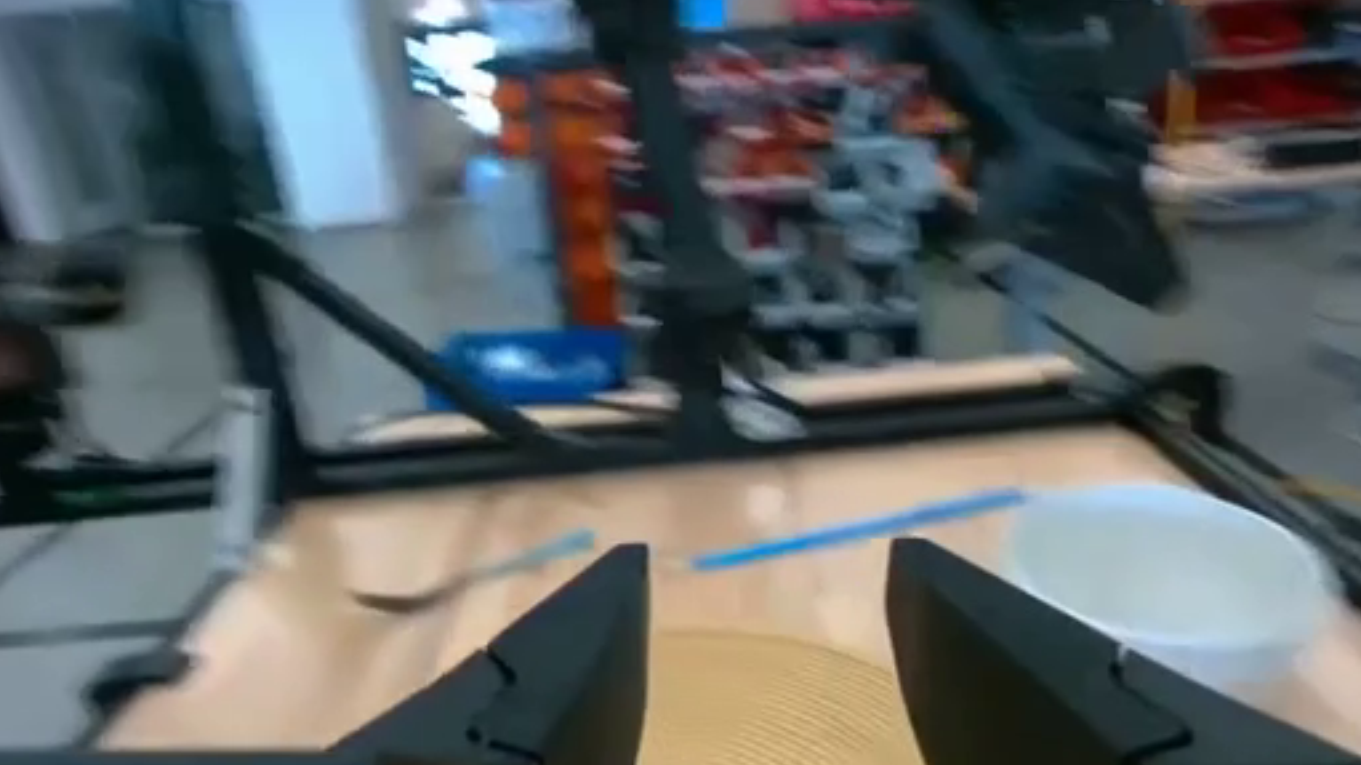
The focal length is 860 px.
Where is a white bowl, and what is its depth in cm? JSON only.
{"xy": [1197, 582], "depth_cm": 48.8}
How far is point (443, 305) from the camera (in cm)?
378.3
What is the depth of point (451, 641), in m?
0.542
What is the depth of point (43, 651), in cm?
196.4
